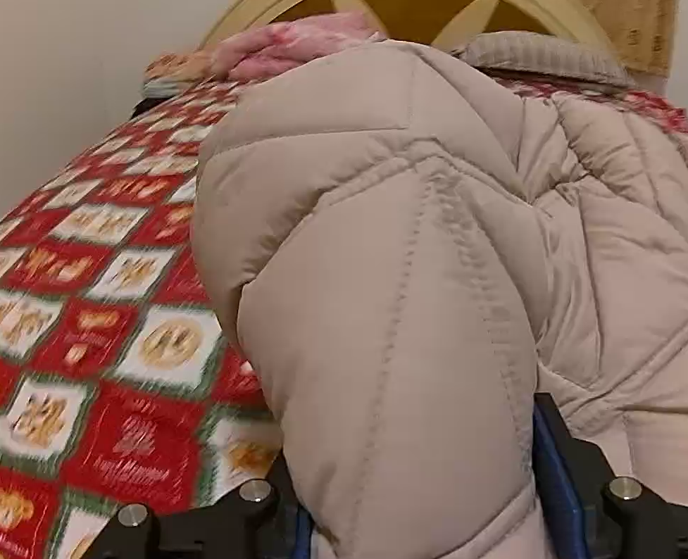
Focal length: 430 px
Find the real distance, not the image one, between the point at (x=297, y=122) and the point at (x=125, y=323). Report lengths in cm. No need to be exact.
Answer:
27 cm
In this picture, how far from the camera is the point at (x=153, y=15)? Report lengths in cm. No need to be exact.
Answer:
158 cm
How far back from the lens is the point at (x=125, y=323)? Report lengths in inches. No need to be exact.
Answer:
12 in
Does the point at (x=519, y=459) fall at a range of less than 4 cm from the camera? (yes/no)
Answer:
no
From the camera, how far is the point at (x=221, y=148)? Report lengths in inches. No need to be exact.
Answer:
5 in
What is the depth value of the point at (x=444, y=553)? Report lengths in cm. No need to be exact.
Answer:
7 cm
